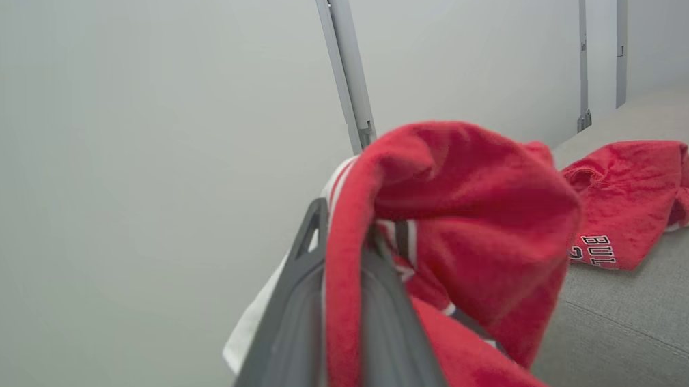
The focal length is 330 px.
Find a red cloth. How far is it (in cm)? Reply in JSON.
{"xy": [646, 195], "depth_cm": 36.2}
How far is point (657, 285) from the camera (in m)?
0.34
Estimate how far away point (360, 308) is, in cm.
6.7
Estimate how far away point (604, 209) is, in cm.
38.6
